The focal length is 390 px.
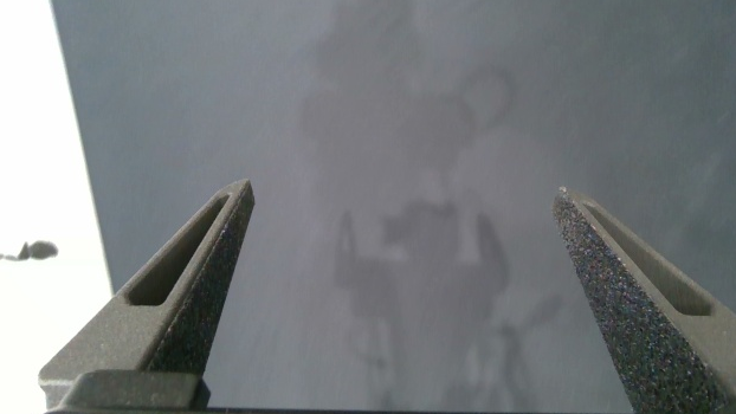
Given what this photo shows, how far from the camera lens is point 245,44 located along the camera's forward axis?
0.315 meters

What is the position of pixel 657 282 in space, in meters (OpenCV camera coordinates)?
(0.067, 0.017, 0.088)

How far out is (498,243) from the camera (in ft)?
0.975

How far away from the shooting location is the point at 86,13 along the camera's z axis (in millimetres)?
329

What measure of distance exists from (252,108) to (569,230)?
27.0 cm

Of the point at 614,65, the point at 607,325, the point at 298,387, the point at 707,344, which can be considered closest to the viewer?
the point at 707,344

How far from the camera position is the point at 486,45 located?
0.961 ft

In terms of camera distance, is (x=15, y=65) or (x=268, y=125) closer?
(x=268, y=125)

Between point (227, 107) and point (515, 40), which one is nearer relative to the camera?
point (515, 40)

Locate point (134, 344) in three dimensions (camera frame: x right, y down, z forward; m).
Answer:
(-0.041, 0.024, 0.068)

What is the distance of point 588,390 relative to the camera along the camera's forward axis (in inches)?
11.49

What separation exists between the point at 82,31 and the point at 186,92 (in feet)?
0.359

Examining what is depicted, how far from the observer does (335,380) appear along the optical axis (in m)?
0.318

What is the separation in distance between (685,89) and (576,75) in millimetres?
77

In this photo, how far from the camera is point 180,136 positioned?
32.4cm

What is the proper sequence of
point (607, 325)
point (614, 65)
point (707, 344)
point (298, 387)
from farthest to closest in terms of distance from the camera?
point (298, 387) → point (614, 65) → point (607, 325) → point (707, 344)

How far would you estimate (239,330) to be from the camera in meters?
0.326

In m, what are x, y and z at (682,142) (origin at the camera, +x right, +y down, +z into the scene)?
(0.232, -0.048, 0.278)

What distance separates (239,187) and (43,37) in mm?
360

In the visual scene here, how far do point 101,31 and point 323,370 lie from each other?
13.60 inches

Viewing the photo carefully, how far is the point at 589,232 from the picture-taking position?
10.2 cm

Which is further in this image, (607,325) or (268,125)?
(268,125)

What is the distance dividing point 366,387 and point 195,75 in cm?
29.6
